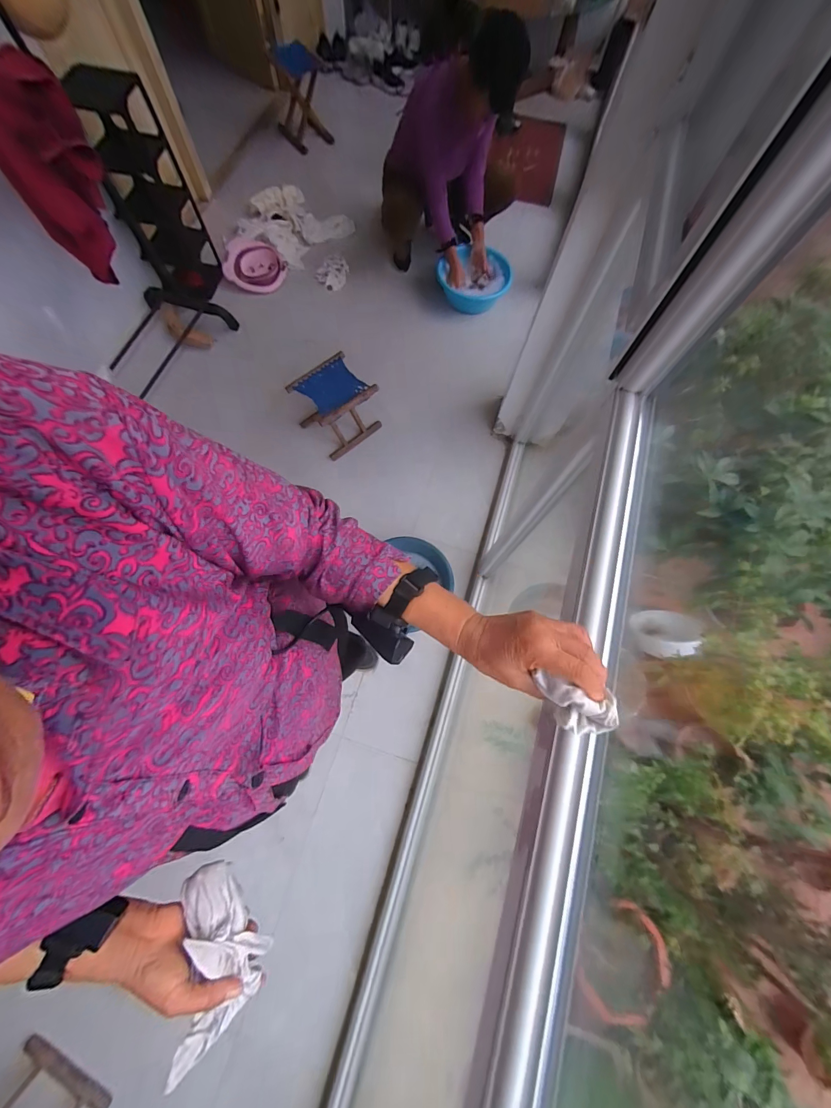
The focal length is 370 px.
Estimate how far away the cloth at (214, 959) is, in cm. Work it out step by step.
Edges: (196, 870), (178, 1085)
Real size ≈ 22.3 cm
Size in pixels = √((196 − 178)² + (1085 − 870)²) = 216 px
Depth = focal length × real size / size in pixels = 370 × 22.3 / 216 = 38.2 cm
